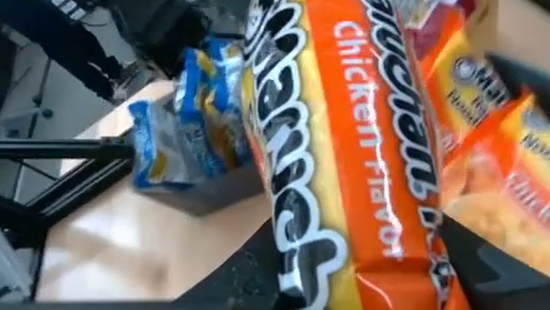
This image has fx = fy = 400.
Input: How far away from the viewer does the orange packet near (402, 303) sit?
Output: About 59 millimetres
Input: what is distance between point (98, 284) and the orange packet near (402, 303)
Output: About 509 millimetres
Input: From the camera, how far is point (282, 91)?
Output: About 80 millimetres
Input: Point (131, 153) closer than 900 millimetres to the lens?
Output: Yep
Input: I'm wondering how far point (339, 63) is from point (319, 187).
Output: About 25 millimetres
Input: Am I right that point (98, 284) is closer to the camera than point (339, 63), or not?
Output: Nope
